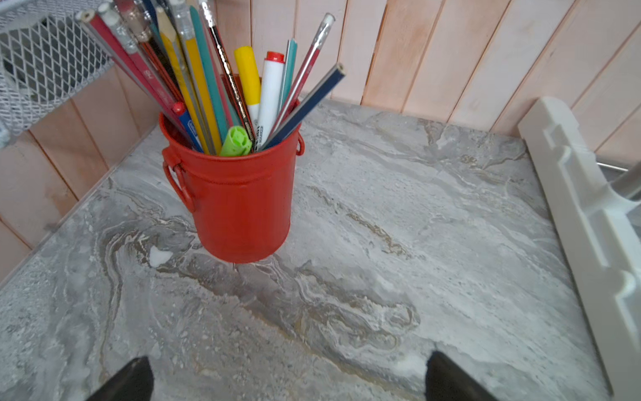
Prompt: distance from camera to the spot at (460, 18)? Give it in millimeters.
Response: 373 mm

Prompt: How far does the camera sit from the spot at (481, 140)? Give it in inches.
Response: 16.3 in

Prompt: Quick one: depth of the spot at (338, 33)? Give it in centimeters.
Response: 39.0 cm

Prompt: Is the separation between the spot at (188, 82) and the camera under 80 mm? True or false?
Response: false

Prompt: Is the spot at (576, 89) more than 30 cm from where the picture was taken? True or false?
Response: true

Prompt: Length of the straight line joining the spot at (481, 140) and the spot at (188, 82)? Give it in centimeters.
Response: 39.2 cm

